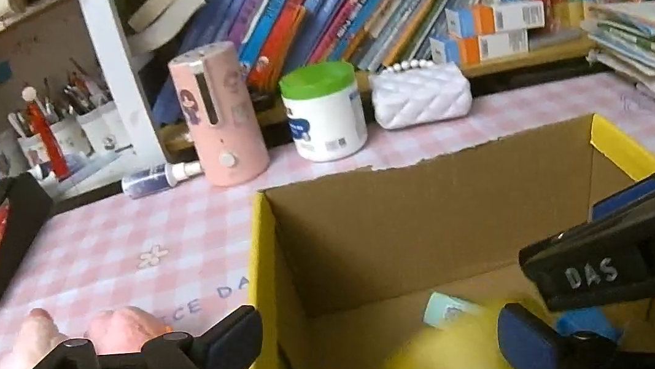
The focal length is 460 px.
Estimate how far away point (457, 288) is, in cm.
34.8
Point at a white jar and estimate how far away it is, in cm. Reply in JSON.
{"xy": [323, 105], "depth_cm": 51.5}
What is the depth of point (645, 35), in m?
0.499
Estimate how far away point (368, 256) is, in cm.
32.2
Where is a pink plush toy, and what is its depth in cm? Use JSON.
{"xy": [37, 339], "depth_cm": 25.4}
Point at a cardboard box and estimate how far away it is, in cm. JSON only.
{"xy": [350, 255], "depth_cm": 31.8}
